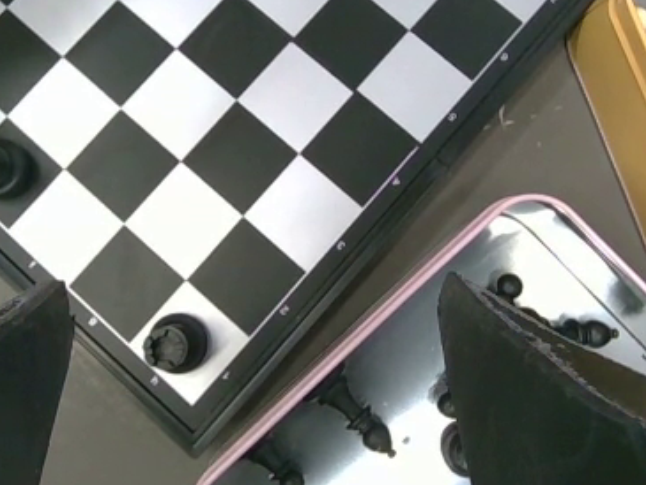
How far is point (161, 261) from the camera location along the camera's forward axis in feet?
0.939

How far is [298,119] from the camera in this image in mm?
294

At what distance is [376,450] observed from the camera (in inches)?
11.20

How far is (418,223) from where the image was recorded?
312 mm

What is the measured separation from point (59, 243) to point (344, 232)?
12.0cm

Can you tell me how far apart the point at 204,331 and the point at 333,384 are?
56mm

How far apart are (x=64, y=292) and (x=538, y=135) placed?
240 millimetres

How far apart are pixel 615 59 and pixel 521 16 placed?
0.043 metres

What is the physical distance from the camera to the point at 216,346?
28.4 cm

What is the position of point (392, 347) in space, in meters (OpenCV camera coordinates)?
(0.029, 0.045, 0.303)

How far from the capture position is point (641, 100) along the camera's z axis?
279 mm

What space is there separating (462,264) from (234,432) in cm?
12.1

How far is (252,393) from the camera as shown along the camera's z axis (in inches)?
11.18

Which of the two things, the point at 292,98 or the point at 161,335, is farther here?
the point at 292,98

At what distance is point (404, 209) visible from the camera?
0.293 meters

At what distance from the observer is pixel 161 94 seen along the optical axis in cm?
29.2

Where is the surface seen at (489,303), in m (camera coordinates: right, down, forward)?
(0.030, 0.011, 0.131)

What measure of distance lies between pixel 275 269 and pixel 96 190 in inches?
3.27

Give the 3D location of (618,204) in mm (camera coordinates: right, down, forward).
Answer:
(131, -17, 317)

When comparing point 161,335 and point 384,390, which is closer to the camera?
point 161,335
